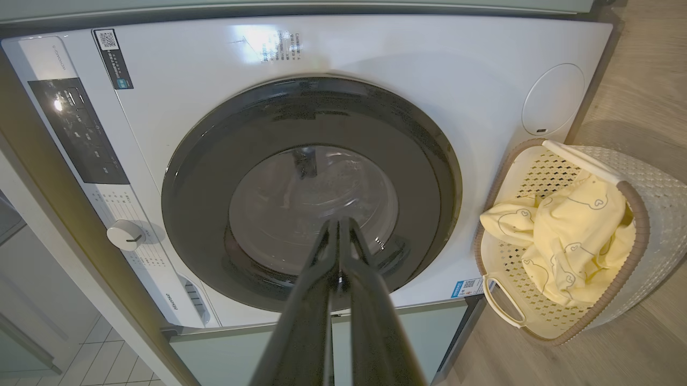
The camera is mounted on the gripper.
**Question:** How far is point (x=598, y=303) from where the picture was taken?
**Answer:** 30.3 centimeters

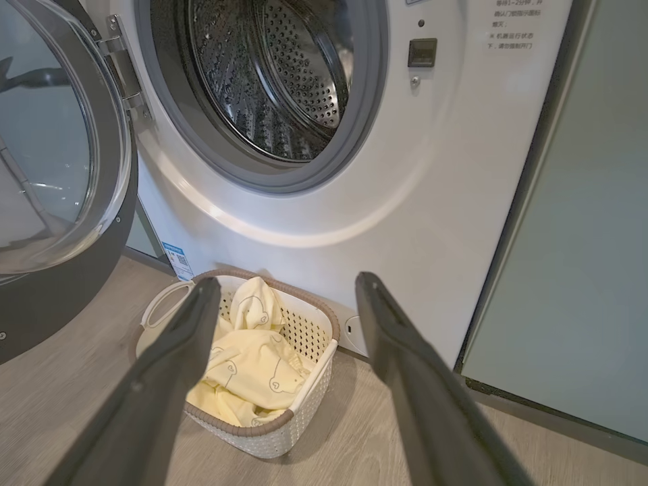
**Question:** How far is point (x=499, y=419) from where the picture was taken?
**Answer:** 52.4 centimeters

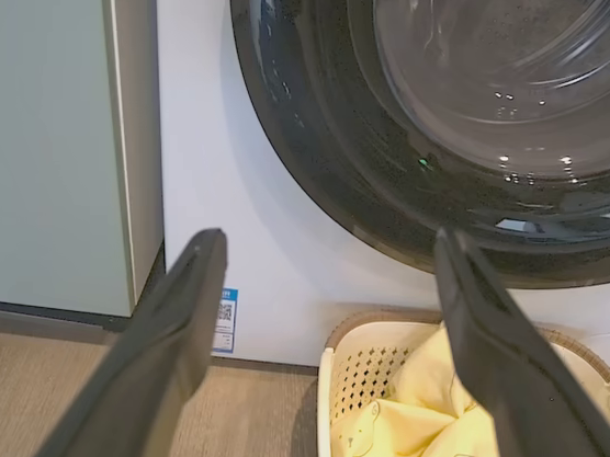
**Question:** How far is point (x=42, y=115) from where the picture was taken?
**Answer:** 43.5 centimeters

